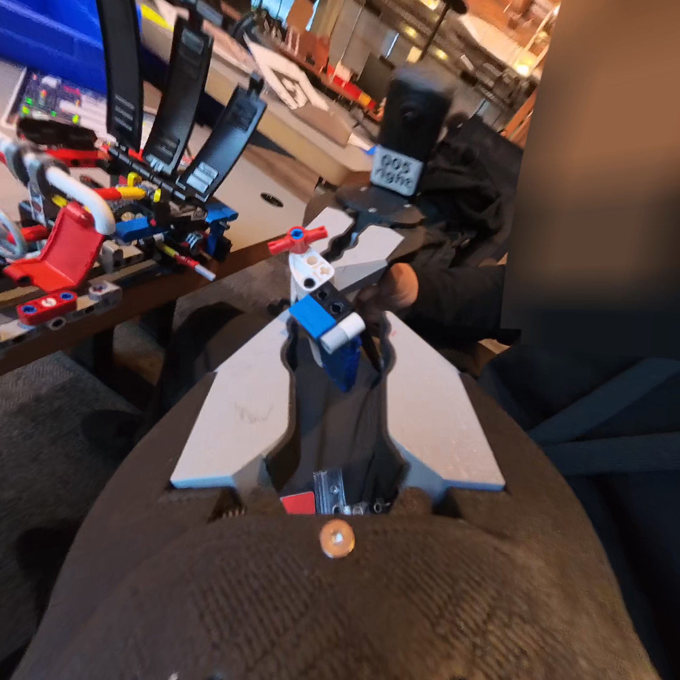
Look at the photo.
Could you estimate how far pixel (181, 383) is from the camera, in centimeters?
35.6 centimeters

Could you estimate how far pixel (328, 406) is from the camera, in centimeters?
32.2 centimeters

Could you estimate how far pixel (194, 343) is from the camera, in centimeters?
35.1 centimeters

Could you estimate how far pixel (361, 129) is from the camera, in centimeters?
97.2 centimeters

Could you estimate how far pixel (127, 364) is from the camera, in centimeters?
82.3 centimeters

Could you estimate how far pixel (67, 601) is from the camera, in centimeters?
4.6 centimeters

